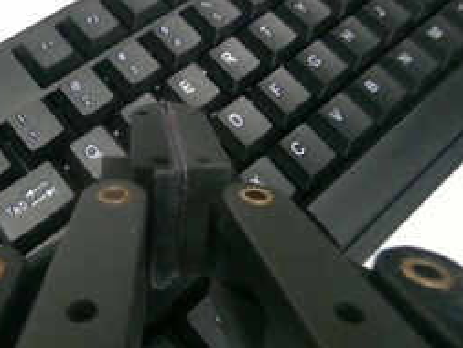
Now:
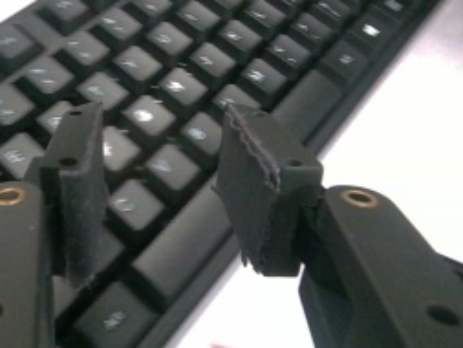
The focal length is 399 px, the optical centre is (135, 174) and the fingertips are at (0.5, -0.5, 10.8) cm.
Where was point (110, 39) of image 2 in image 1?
out of view
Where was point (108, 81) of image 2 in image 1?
[278, 22]
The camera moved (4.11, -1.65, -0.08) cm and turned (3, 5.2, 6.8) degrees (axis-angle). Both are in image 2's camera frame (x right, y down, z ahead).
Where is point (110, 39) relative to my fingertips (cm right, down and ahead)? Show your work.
Same point in image 1: out of view, so can't triangulate
Depth ≈ 15.7 cm
Right of the camera = (x − centre x) × depth / focal length = (110 − 135) × 15.7 / 399 = -1.0 cm
Down from the camera = (y − centre y) × depth / focal length = (39 − 174) × 15.7 / 399 = -5.3 cm
Offset = (right, down, depth) − fingertips = (-1.0, -5.3, 15.7) − (0.5, -0.5, 10.8) = (-1.5, -4.8, 4.9) cm
Would the fingertips close on that exact spot? no
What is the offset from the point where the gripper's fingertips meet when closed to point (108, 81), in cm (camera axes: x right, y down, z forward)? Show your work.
Same point in image 1: (278, 22)
Lens distortion: small
Corrected for the turn = (278, 22) rotated by (-3, -5.2, -6.8) degrees = (219, 36)
Parallax in x = 219 − 108 = 111 px
Pixels from centre = 219 − 135 = 84 px
Depth = (focal length × move right − pixels from centre × move ahead) / parallax = (399 × 4.11 − 84 × (-0.08)) / 111 = (1639.89 − (-6.72)) / 111 = 1646.61 / 111 = 14.8 cm
Right of the camera = (x − centre x) × depth / focal length = (108 − 135) × 14.8 / 399 = -1.0 cm
Down from the camera = (y − centre y) × depth / focal length = (81 − 174) × 14.8 / 399 = -3.4 cm
Offset = (right, down, depth) − fingertips = (-1.0, -3.4, 14.8) − (0.5, -0.5, 10.8) = (-1.5, -2.9, 4.0) cm
Would the fingertips close on that exact spot? no
